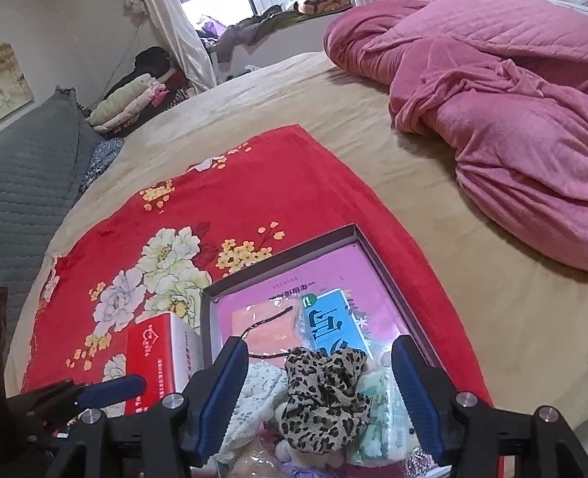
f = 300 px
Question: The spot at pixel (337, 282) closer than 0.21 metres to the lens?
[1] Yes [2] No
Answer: [2]

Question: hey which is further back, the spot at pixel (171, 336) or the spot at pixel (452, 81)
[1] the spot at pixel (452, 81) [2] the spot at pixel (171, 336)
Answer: [1]

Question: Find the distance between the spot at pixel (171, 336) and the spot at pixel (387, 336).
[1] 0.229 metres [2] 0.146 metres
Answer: [1]

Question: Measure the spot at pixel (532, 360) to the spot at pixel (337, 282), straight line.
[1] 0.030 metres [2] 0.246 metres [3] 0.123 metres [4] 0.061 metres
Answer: [2]

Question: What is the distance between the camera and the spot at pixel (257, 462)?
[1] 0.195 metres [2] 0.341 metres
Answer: [1]

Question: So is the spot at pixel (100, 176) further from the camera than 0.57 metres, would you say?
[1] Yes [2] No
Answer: [1]

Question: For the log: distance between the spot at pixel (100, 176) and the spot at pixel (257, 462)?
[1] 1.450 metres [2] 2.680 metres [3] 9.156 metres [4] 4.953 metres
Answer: [1]

